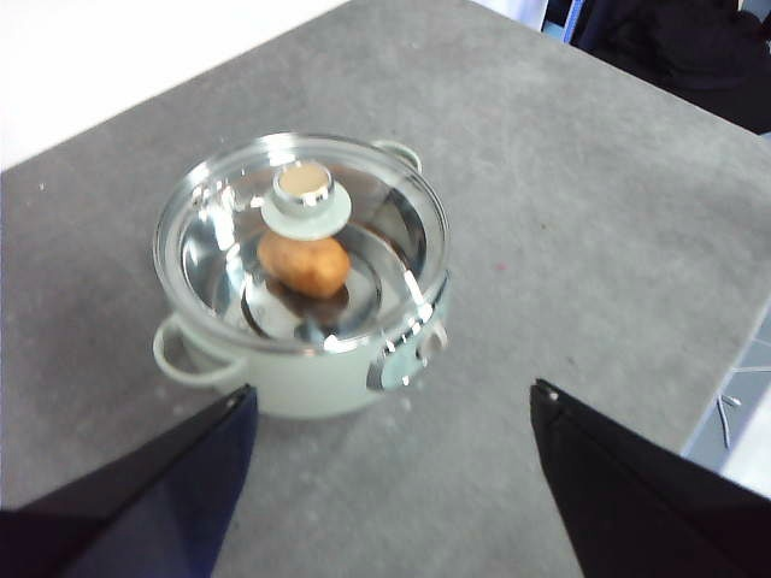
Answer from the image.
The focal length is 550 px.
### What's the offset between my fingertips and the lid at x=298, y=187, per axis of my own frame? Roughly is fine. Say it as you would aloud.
left seven centimetres, then up zero centimetres, then forward thirty centimetres

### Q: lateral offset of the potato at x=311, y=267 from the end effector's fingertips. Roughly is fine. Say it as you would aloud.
left eight centimetres

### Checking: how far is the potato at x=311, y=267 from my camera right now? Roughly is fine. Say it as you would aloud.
fifty centimetres

